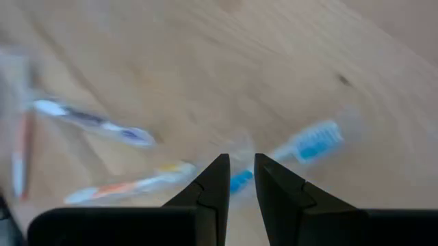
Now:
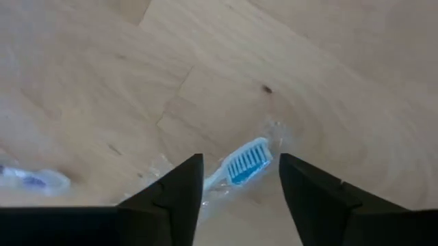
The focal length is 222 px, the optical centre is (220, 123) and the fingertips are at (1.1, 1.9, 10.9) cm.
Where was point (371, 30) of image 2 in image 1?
out of view
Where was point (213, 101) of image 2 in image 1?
[289, 85]
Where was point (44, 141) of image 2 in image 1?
[135, 103]
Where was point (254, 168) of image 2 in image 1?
[323, 145]
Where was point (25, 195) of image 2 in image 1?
[119, 145]
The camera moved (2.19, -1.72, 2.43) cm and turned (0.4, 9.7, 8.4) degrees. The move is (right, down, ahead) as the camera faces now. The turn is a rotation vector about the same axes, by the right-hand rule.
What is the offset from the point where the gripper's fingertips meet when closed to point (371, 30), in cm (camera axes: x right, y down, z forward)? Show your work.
Match in image 1: out of view, so can't triangulate
Estimated depth ≈ 11.2 cm
Right of the camera = (x - centre x) × depth / focal length = (371 - 220) × 11.2 / 222 = 7.6 cm
Down from the camera = (y - centre y) × depth / focal length = (30 - 123) × 11.2 / 222 = -4.7 cm
From the fingertips = (right, down, depth) - fingertips = (7.6, -4.7, 11.2) - (1.1, 1.9, 10.9) = (6.5, -6.6, 0.3) cm
If I closed now, would that point be between the fingertips? no
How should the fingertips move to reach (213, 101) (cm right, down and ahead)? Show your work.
Match in image 1: (289, 85)
Lens distortion: small
With the camera's turn undone = (289, 85) rotated by (-0.4, -9.7, -8.4) degrees = (244, 81)
Disparity in x = 244 - 213 = 31 px
Pixels from centre = 244 - 220 = 24 px
Depth = (focal length × move right - pixels from centre × move ahead) / disparity = (222 × 2.19 - 24 × 2.43) / 31 = (486.18 - 58.32) / 31 = 427.86 / 31 = 13.8 cm
Right of the camera = (x - centre x) × depth / focal length = (213 - 220) × 13.8 / 222 = -0.4 cm
Down from the camera = (y - centre y) × depth / focal length = (101 - 123) × 13.8 / 222 = -1.4 cm
From the fingertips = (right, down, depth) - fingertips = (-0.4, -1.4, 13.8) - (1.1, 1.9, 10.9) = (-1.5, -3.3, 2.9) cm
If I closed now, would that point be between the fingertips? no
